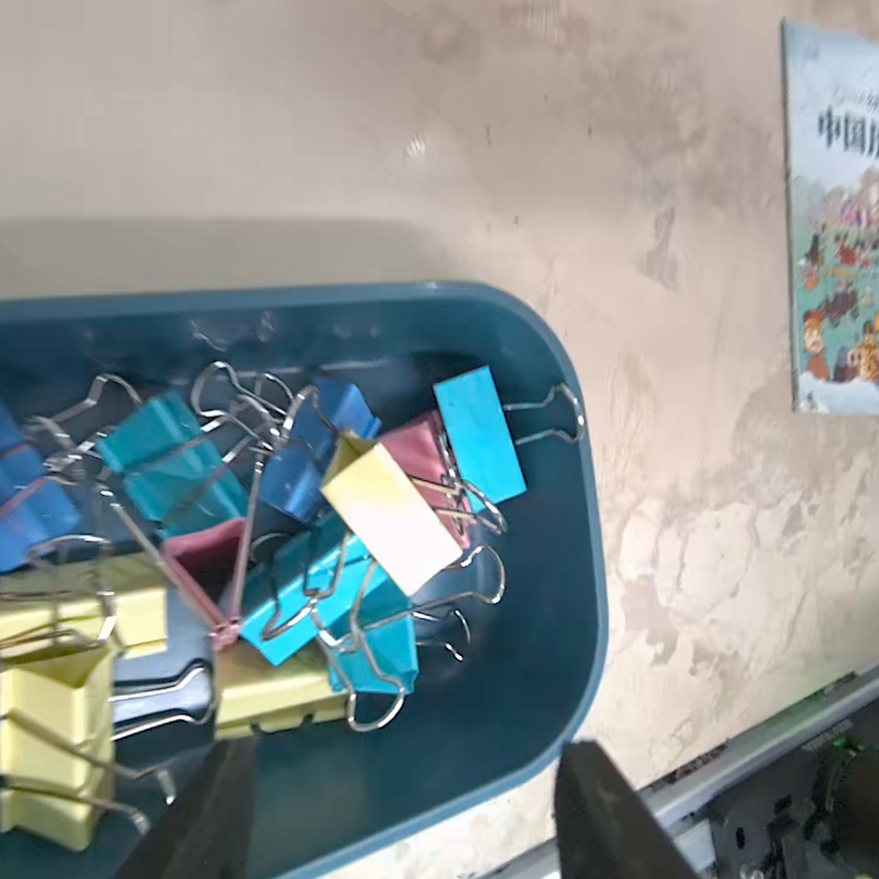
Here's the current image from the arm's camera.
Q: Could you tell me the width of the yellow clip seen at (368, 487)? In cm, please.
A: 2.5 cm
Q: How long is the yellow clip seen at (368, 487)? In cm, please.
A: 5.2 cm
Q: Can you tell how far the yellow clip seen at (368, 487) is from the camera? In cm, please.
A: 20.8 cm
